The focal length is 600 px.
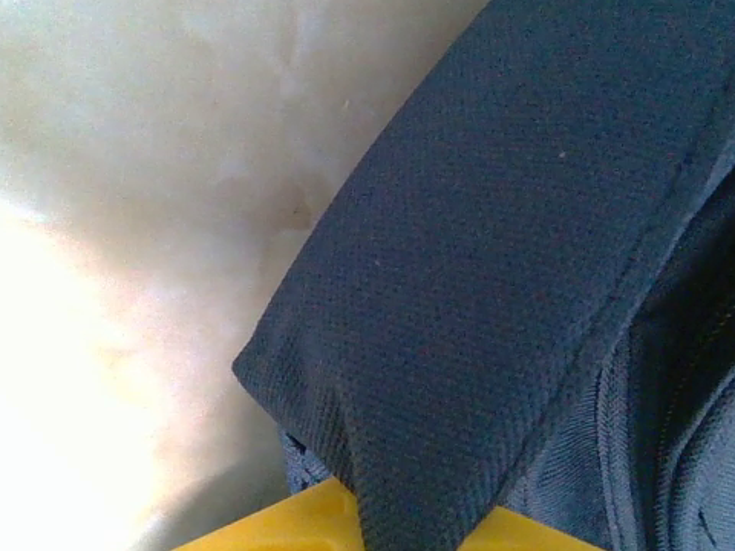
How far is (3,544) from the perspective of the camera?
127 mm

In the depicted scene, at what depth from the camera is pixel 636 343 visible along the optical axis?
14.1 cm

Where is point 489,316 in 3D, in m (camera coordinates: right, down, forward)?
(0.014, 0.005, 0.069)

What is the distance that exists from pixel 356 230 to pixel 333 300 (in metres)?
0.011

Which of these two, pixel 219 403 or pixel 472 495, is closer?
pixel 472 495

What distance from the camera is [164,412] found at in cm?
13.6

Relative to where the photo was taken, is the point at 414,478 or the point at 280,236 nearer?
the point at 414,478

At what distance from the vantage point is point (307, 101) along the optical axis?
122mm

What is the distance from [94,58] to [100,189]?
22 millimetres

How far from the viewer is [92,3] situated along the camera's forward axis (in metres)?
0.094

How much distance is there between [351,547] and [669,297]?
105mm

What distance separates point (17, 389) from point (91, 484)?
32mm

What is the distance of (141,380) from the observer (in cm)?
12.9

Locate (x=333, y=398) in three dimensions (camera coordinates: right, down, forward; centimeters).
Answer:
(-0.4, 1.6, 7.8)

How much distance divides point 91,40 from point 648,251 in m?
0.087

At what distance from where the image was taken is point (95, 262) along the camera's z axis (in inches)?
4.41

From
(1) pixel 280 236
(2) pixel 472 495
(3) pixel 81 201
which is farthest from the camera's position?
(1) pixel 280 236

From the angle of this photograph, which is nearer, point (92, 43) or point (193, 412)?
point (92, 43)

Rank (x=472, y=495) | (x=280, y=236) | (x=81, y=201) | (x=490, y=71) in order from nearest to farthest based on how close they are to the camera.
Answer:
1. (x=472, y=495)
2. (x=490, y=71)
3. (x=81, y=201)
4. (x=280, y=236)

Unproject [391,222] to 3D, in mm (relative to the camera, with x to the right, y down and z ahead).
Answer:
(3, -7, 82)

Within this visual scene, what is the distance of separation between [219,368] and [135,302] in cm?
2.8

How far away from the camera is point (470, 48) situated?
0.288ft

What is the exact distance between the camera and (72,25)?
94mm
